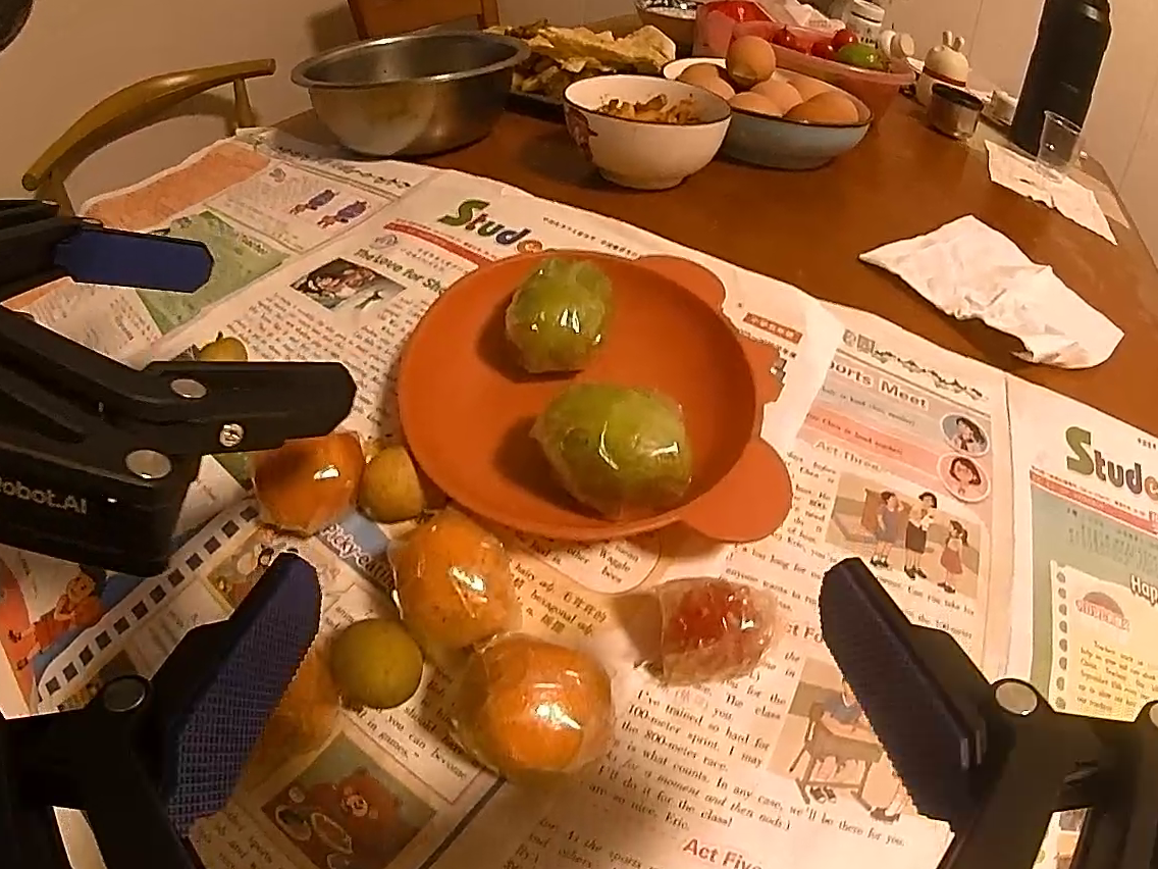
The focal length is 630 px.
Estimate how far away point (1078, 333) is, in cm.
31.5
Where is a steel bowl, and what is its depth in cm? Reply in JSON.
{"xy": [420, 93], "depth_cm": 37.9}
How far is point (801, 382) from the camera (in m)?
0.266
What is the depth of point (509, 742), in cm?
12.6
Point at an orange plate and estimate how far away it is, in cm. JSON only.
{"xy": [465, 397], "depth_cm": 24.8}
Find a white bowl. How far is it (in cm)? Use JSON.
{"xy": [635, 153], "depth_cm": 36.8}
